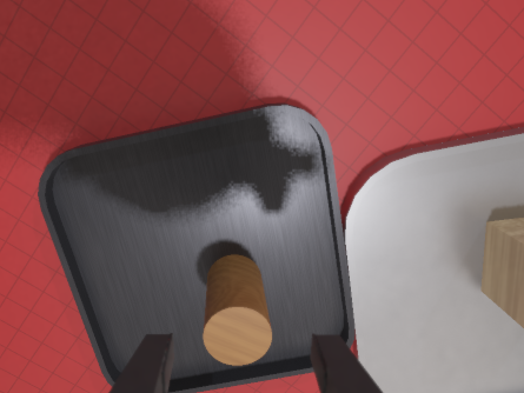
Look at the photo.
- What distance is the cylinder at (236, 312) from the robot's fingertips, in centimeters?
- Close to 4.4 cm.
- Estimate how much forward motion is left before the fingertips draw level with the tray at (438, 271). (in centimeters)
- That'd be 9.8 cm.
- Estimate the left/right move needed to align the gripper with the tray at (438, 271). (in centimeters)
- Roughly 11.0 cm right for the tray at (438, 271).
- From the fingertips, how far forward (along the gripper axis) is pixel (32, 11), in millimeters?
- Estimated 94 mm.
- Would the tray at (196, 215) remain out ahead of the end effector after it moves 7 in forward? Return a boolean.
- false
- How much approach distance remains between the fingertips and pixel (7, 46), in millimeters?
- Pixel (7, 46) is 95 mm ahead.
